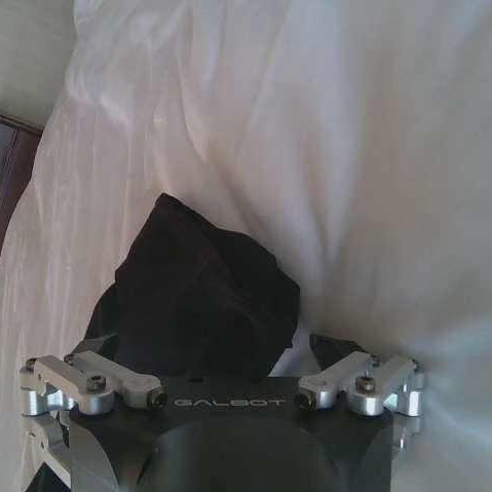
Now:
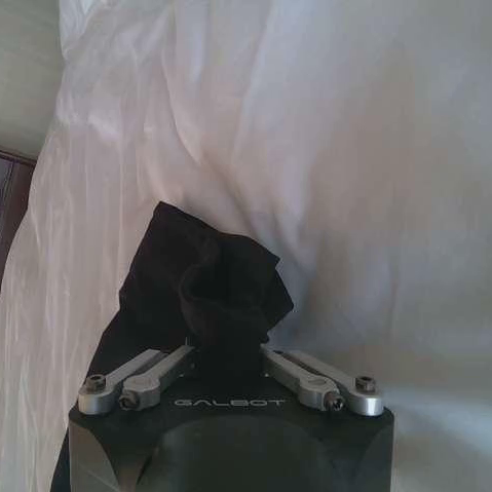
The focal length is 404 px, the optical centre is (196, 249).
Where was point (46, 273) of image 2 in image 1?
[48, 247]
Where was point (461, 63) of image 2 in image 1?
[440, 105]
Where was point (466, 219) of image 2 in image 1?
[429, 242]
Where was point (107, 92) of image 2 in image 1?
[119, 75]
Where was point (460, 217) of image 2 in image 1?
[424, 240]
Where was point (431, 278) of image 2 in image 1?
[396, 289]
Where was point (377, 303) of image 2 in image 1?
[350, 305]
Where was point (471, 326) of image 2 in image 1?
[423, 332]
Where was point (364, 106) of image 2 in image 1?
[356, 130]
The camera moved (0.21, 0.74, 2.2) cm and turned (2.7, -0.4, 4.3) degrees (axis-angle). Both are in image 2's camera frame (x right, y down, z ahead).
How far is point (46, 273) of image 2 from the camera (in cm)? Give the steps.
Match in image 1: (48, 247)
Lens distortion: small
Corrected for the turn = (48, 247) rotated by (-2.7, 0.4, -4.3) degrees = (52, 277)
Parallax in x = 52 - 46 = 6 px, too small to triangulate
Depth by eye ≈ 66.6 cm
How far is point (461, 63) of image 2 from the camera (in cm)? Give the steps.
Match in image 1: (440, 105)
Lens distortion: small
Corrected for the turn = (440, 105) rotated by (-2.7, 0.4, -4.3) degrees = (429, 108)
Parallax in y = 108 - 63 = 45 px
Pixels from centre = 108 - 249 = -141 px
Depth = (focal length * move down - pixels from centre * move ahead) / parallax = (404 * 0.74 - (-141) * 2.2) / 45 = (298.96 - (-310.2)) / 45 = 609.16 / 45 = 13.5 cm
